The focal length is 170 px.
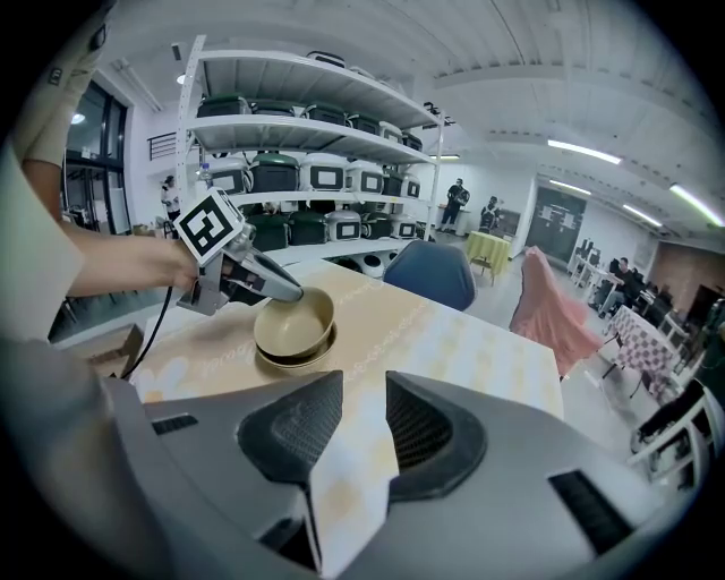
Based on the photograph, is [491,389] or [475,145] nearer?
[491,389]

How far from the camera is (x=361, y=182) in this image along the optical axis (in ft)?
3.626

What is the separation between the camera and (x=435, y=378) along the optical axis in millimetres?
236

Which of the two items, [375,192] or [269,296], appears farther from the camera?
[375,192]

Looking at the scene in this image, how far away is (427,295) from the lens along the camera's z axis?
2.677 ft

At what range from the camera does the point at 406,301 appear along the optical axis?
16.60 inches

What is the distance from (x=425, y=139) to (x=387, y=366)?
18.094 ft

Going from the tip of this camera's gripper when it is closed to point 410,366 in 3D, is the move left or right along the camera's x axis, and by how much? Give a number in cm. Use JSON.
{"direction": "right", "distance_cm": 8.0}

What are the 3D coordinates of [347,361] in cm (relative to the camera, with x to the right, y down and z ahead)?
(-2.9, 11.8, 26.0)

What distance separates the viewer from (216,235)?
15.3cm

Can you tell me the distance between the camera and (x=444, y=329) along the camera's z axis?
0.336 metres

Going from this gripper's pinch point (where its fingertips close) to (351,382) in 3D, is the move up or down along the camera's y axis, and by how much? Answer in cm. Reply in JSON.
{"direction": "down", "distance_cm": 8.3}

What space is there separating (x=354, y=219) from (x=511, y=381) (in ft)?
4.782

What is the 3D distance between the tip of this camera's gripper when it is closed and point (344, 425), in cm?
13.2

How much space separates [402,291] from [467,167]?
5.630 m

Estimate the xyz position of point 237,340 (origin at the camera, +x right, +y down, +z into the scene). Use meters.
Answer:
(-0.241, 0.098, 0.271)

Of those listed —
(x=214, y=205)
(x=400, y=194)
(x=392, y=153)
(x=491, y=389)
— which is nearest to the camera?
(x=214, y=205)

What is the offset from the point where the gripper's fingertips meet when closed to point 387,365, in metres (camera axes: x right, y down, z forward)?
(0.043, 0.070, 0.151)

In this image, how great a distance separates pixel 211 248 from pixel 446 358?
1.238 feet

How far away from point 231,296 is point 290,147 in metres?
1.532

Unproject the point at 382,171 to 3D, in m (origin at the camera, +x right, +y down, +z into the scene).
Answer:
(0.133, -0.918, 1.190)

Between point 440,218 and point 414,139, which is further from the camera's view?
point 440,218

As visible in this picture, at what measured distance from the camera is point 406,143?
4.230ft

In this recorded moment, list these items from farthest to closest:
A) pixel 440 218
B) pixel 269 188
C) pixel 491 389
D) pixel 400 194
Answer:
pixel 440 218 → pixel 400 194 → pixel 269 188 → pixel 491 389

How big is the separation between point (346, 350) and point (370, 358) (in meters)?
0.045

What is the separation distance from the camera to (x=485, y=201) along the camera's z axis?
151.24 inches

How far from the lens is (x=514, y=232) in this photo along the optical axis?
3514 mm
